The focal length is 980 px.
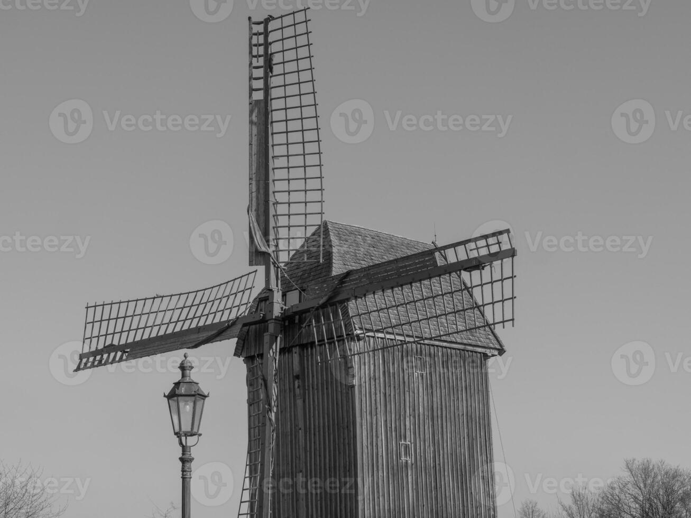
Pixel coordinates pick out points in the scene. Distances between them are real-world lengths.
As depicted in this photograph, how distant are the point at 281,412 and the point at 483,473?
4232 mm

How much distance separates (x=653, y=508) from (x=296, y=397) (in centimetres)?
4125

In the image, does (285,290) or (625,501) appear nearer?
(285,290)

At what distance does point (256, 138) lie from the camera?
18.0m

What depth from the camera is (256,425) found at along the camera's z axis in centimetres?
1809

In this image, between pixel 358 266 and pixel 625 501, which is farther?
pixel 625 501

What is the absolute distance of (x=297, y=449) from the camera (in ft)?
60.1

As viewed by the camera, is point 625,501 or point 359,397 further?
point 625,501

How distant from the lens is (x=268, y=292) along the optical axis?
17.6m

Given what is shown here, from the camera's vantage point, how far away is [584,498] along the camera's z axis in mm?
57688

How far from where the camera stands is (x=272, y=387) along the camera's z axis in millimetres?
17016

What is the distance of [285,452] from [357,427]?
1.75m

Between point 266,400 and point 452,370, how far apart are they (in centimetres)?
423

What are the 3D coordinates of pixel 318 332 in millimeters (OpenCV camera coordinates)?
(-496, 1346, 18047)

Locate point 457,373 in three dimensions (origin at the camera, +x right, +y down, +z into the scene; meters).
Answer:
(2.21, 2.28, 19.45)

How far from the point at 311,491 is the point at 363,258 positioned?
489cm

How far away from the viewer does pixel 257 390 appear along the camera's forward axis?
18.0 metres

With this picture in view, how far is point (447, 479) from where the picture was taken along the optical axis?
1870 cm

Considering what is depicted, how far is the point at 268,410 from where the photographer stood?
55.6 ft

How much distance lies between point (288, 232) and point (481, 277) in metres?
3.93

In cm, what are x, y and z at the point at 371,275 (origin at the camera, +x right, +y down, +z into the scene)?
(44, 27, 1634)
